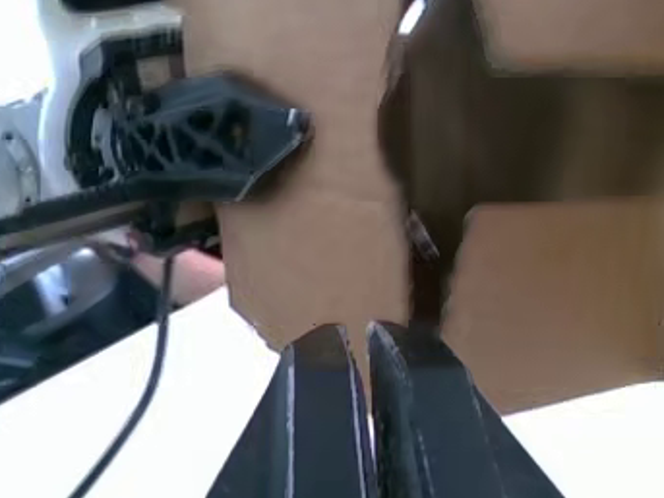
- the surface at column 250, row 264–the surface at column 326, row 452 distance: 13.8 cm
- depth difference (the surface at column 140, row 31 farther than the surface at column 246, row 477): 15.1 cm
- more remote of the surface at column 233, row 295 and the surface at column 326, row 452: the surface at column 233, row 295
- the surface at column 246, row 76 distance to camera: 17.3 cm
